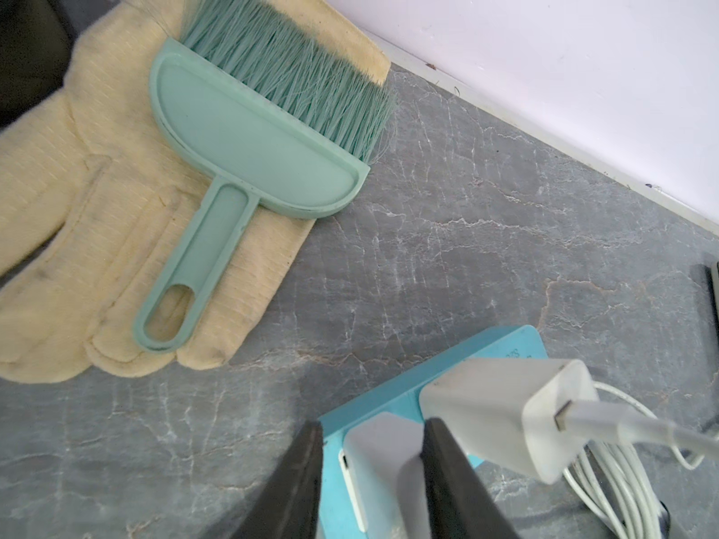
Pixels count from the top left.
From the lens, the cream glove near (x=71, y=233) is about 0.130 m away.
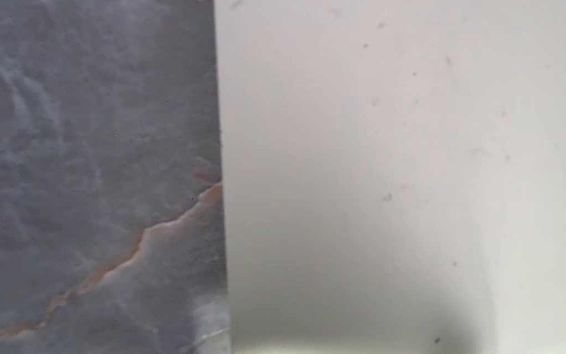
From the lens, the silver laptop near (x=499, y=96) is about 0.091 m away.
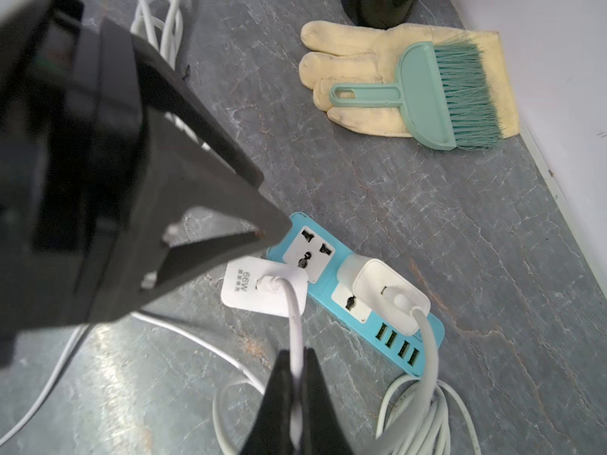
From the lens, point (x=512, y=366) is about 0.249 m away.
